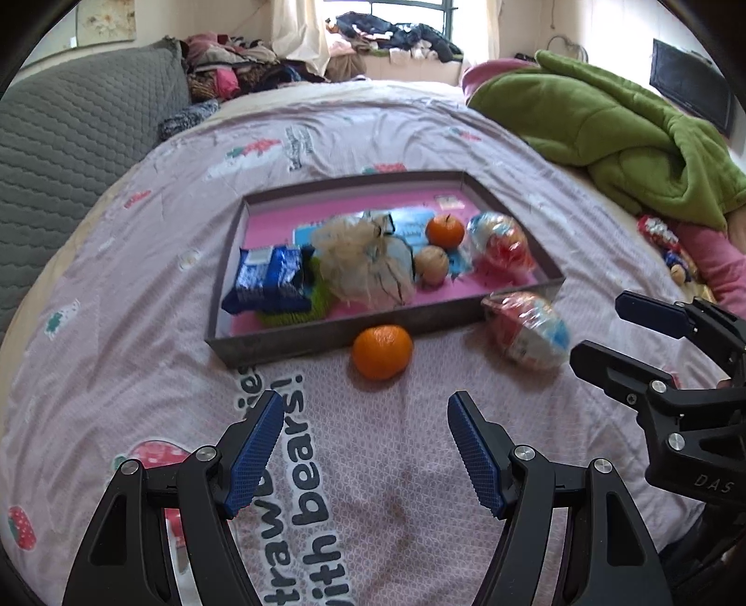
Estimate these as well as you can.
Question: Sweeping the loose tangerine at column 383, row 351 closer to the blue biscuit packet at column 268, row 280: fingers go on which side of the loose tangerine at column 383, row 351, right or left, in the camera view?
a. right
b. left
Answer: a. right

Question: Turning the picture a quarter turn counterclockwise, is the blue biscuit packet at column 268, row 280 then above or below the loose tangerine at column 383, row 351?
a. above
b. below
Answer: b. below

